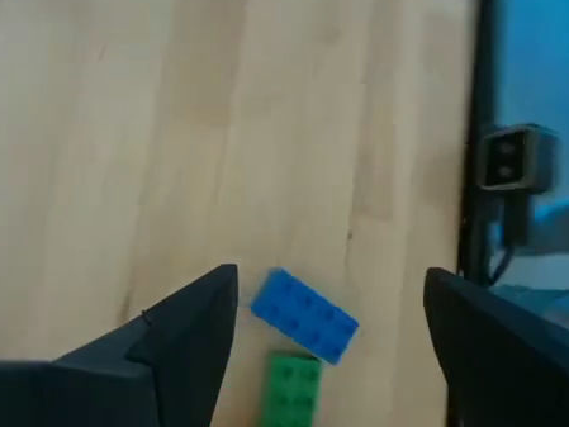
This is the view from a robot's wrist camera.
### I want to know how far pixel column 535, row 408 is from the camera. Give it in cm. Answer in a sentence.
Looking through the camera, pixel column 535, row 408 is about 6.3 centimeters away.

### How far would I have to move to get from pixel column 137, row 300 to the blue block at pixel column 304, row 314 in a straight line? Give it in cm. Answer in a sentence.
The straight-line distance between pixel column 137, row 300 and the blue block at pixel column 304, row 314 is 10.6 centimeters.

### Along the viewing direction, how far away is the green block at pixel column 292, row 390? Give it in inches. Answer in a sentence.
Along the camera's viewing axis, the green block at pixel column 292, row 390 is 10.2 inches out.

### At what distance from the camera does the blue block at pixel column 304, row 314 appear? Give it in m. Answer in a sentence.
The camera sees the blue block at pixel column 304, row 314 at a depth of 0.267 meters.

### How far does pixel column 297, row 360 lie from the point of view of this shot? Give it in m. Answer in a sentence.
The range from the camera to pixel column 297, row 360 is 0.262 meters.

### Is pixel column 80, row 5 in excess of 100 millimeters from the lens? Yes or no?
Yes.

